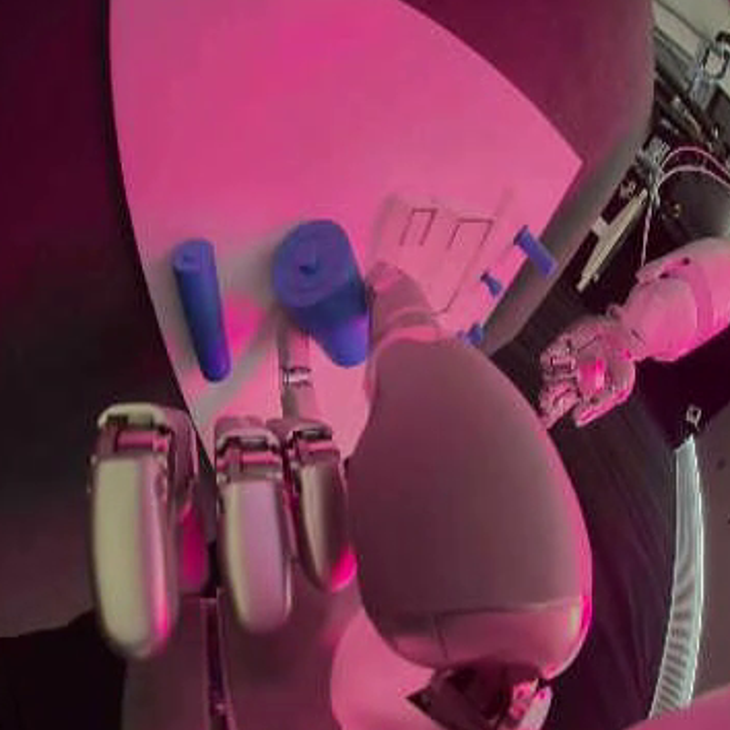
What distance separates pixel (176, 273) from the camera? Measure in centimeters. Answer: Close to 7.5 cm.
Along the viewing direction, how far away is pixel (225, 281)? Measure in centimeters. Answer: Roughly 10.2 cm from the viewpoint.
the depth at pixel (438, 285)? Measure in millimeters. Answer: About 181 mm.
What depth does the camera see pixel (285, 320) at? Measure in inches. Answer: The camera is 5.2 in from pixel (285, 320).
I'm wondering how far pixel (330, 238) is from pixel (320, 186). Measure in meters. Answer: It comes to 0.018 m.
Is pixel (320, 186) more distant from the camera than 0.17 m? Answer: no
